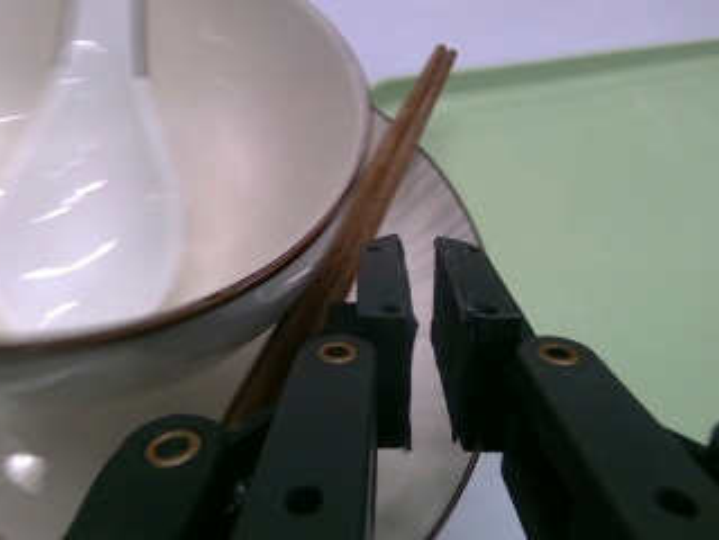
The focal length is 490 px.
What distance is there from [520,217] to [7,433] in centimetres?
18.4

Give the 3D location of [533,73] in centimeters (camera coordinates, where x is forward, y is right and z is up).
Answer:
(25.1, 9.1, 10.2)

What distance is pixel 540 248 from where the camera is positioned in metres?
0.194

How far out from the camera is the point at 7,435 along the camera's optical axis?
4.76 inches

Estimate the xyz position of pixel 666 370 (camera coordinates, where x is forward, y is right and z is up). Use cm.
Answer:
(17.7, 11.3, -3.7)

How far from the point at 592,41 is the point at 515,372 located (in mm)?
321

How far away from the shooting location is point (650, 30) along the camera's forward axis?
13.61 inches

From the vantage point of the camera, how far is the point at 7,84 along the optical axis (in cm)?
13.3

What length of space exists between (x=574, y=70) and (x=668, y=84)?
0.255 feet

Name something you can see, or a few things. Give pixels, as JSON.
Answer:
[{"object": "chopsticks", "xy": [369, 212]}, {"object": "bowl", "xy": [264, 145]}]

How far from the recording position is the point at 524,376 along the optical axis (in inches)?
2.61

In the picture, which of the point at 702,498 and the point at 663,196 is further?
the point at 663,196

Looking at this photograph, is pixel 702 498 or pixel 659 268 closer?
pixel 702 498

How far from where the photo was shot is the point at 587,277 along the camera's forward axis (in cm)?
19.2

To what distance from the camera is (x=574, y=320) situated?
0.585 ft

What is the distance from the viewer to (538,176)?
217 millimetres

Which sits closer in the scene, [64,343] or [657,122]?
[64,343]

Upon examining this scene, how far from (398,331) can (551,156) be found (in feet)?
0.605
